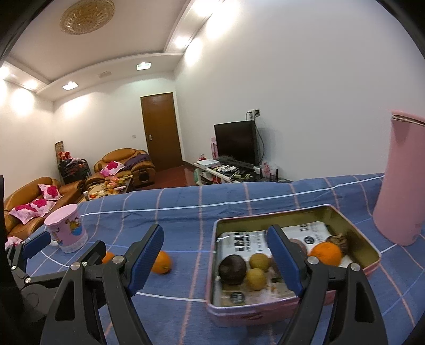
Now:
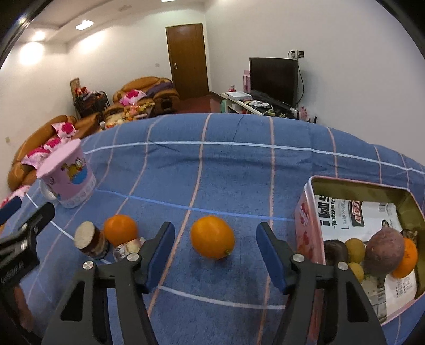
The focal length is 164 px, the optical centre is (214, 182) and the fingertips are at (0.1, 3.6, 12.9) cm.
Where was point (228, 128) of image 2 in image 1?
[172, 199]
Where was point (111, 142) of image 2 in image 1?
[98, 210]
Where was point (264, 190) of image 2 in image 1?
[196, 235]
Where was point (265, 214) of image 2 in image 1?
[196, 249]
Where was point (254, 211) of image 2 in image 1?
[189, 248]
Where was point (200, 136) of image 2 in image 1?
[155, 205]
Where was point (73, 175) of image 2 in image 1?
[73, 229]
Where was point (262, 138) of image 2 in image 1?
[193, 202]
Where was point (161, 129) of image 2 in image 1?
[132, 202]
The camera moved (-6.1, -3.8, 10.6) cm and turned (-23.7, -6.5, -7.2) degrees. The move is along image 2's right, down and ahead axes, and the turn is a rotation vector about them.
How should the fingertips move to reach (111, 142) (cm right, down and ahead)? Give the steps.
In image 1: (98, 210)
Lens distortion: too large to triangulate
Estimated depth: about 26.1 cm
Right of the camera: about -19.6 cm
Down from the camera: about -7.6 cm
From the fingertips = (right, down, depth) - fingertips = (-19.6, -7.6, 26.1) - (0.1, 3.6, 12.9) = (-19.7, -11.2, 13.2) cm
Would closing now pinch that exact spot? no
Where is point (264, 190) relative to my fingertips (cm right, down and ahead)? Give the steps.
In image 1: (196, 235)
Lens distortion: small
Corrected for the turn = (196, 235) rotated by (23.7, 6.5, 7.2) degrees = (213, 164)
Parallax in x = 213 - 264 = -51 px
Pixels from centre = 213 - 214 = -1 px
Depth = (focal length * move right - pixels from centre * move ahead) / parallax = (164 * (-6.1) - (-1) * 10.6) / (-51) = (-1000.4 - (-10.6)) / (-51) = -989.8 / (-51) = 19.4 cm
Right of the camera: about 6.2 cm
Down from the camera: about 1.0 cm
From the fingertips = (right, down, depth) - fingertips = (6.2, 1.0, 19.4) - (0.1, 3.6, 12.9) = (6.1, -2.6, 6.5) cm
Would closing now pinch that exact spot? no
